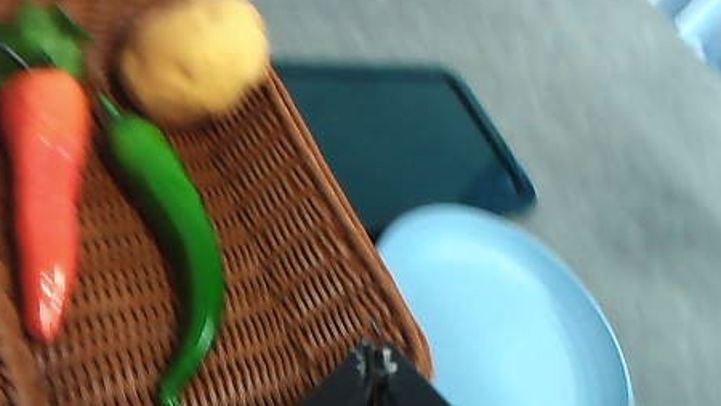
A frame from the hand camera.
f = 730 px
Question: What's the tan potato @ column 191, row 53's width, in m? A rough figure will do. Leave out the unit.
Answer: 0.09

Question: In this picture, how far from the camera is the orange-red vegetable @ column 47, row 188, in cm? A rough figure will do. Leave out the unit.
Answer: 34

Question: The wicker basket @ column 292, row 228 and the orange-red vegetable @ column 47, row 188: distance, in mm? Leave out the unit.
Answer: 125

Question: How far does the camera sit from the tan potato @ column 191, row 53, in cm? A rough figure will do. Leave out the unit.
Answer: 39

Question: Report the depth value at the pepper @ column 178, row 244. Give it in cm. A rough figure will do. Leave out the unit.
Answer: 37

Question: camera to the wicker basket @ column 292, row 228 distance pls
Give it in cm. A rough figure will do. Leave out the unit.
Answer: 40

